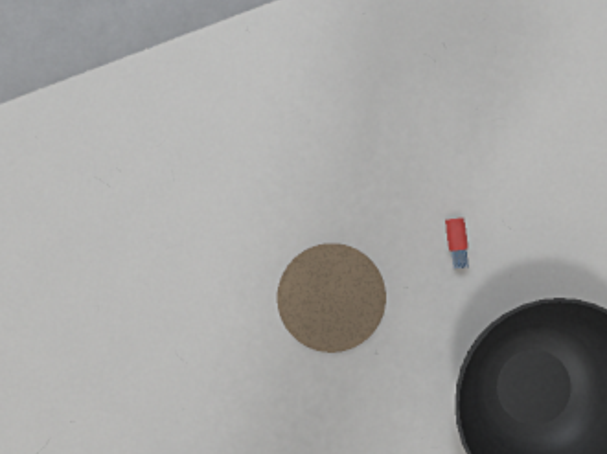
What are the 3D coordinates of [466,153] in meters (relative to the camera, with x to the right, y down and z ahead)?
(0.140, -0.063, 0.429)

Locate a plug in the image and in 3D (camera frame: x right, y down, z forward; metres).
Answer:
(457, 241), at (0.127, 0.012, 0.412)

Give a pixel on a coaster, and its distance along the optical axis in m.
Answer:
(332, 298), 0.426 m

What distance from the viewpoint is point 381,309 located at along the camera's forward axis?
42.1 cm

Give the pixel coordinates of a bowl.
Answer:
[560, 401]

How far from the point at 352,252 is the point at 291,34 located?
0.640 feet

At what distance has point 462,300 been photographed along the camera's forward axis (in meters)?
0.420

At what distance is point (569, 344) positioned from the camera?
400 mm

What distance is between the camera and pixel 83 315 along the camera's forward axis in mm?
448

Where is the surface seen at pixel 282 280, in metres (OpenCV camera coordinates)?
(-0.017, 0.045, 0.431)

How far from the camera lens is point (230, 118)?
0.449 metres

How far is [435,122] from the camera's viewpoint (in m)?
0.433

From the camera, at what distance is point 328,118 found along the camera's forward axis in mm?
442

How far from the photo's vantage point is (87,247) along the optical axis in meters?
0.452
